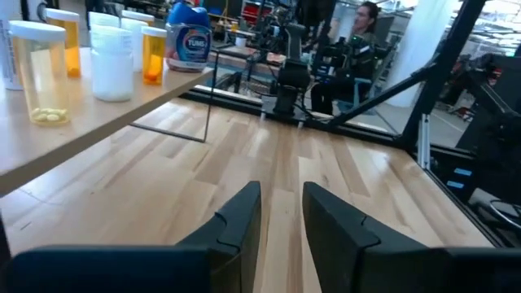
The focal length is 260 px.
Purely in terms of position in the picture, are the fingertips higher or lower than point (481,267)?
higher
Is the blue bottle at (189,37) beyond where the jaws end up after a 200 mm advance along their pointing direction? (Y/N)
Y
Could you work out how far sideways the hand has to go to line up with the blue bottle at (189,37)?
left 117 mm
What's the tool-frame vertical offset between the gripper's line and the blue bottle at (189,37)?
up 78 mm
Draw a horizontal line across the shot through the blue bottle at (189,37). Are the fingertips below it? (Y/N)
Y
